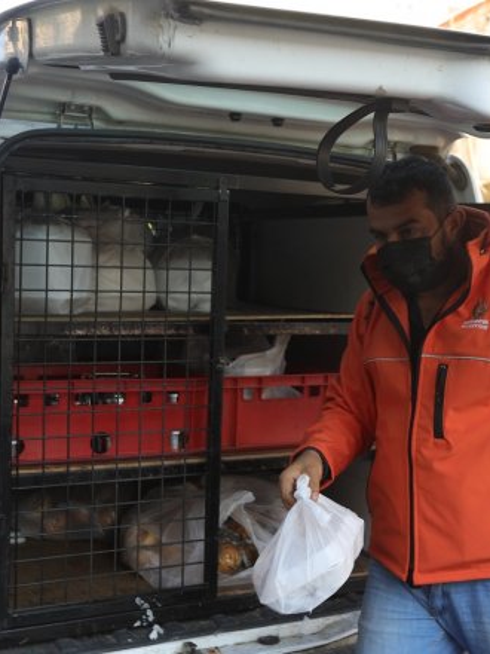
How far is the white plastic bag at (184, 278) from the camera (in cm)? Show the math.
Opposite edges: (189, 236), (189, 313)
Physical size ≈ 26.5 cm
Apparent size = 313 - 236 = 77 px
Focal length ≈ 990 px
Distance = focal length · physical size / apparent size = 990 · 26.5 / 77 = 340.7 cm
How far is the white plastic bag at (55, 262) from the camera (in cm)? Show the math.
Opposite edges: (55, 221), (55, 314)
Physical size ≈ 28.8 cm
Apparent size = 314 - 221 = 93 px
Distance = focal length · physical size / apparent size = 990 · 28.8 / 93 = 306.6 cm
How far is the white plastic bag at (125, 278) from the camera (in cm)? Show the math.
Opposite edges: (125, 245), (126, 313)
Physical size ≈ 22.9 cm
Apparent size = √((126 - 125)² + (313 - 245)²) = 68 px
Distance = focal length · physical size / apparent size = 990 · 22.9 / 68 = 333.4 cm
